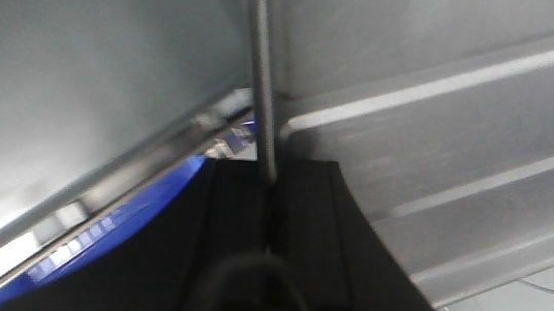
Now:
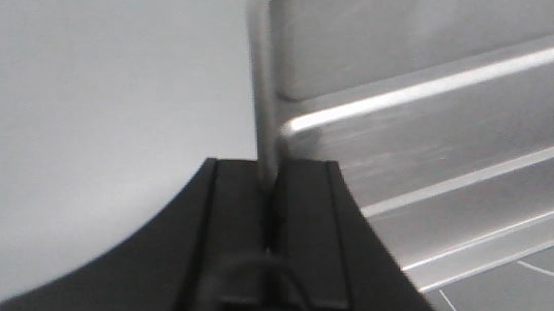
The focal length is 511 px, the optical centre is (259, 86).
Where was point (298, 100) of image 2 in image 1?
[297, 98]
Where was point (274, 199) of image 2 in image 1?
on the gripper
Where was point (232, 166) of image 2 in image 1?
on the gripper
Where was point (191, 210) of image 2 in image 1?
on the gripper
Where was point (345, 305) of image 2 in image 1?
on the gripper
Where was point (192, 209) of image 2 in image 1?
on the gripper
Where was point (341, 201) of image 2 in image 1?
on the gripper
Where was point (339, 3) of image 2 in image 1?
out of view
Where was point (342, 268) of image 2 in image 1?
on the gripper
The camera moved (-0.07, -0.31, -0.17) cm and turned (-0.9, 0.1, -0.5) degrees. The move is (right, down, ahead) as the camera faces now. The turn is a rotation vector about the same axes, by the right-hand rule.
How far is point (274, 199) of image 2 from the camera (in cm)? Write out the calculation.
Match in image 1: it moves with the camera, so can't triangulate
Estimated depth ≈ 10.6 cm
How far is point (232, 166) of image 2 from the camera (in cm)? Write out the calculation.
Match in image 1: it moves with the camera, so can't triangulate
Estimated depth ≈ 11.3 cm
